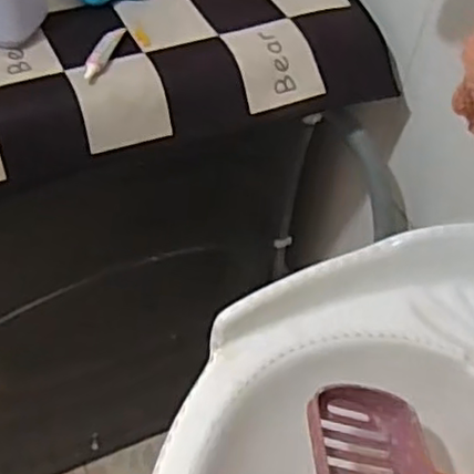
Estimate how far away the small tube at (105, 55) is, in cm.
68.4
